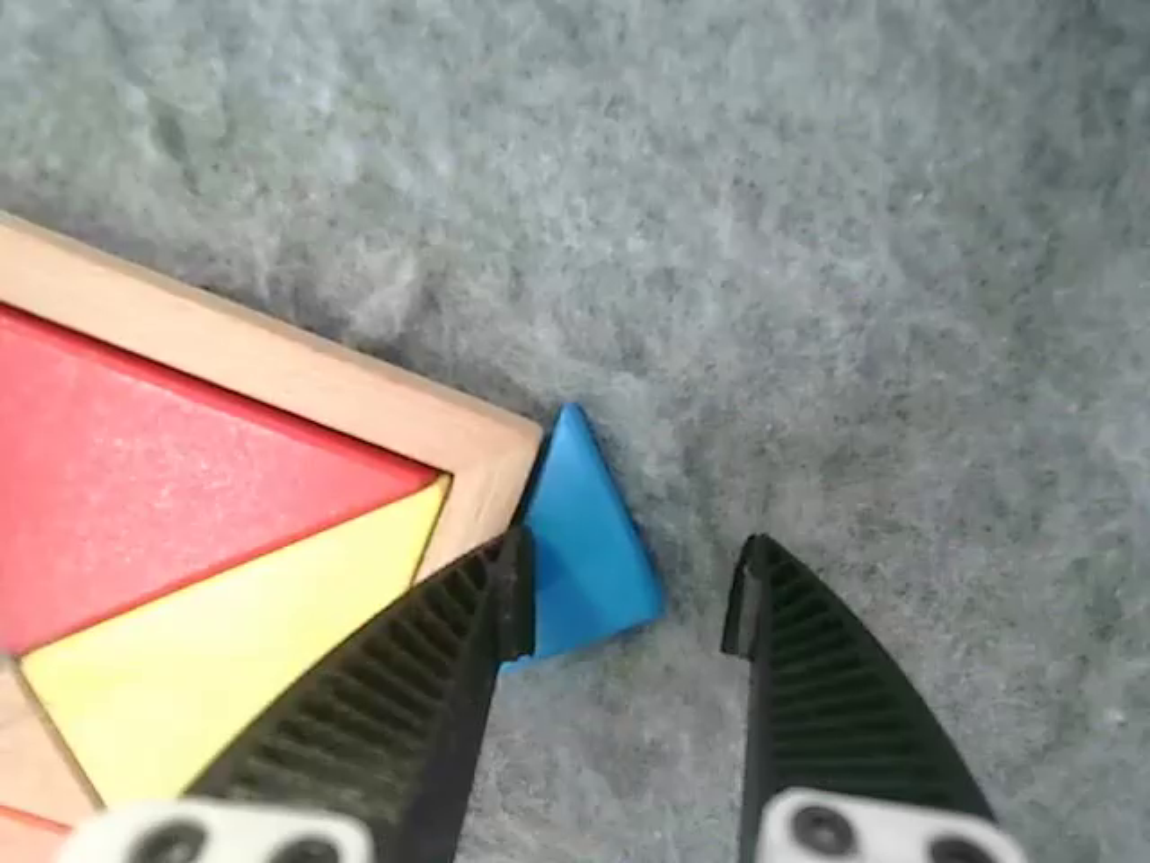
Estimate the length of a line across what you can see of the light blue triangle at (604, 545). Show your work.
Real size ≈ 1.7 cm
Edges: (533, 536), (648, 552)
Apparent size = √((648 − 533)² + (552 − 536)²) = 116 px
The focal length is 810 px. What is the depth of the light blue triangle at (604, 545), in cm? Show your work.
Depth = focal length × real size ÷ apparent size = 810 × 1.7 ÷ 116 = 11.9 cm
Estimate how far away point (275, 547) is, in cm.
11.7
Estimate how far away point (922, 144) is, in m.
0.118
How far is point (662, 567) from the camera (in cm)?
12.8
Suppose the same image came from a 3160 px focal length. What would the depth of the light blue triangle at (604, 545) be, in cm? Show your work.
Depth = focal length × real size ÷ apparent size = 3160 × 1.7 ÷ 116 = 46.3 cm
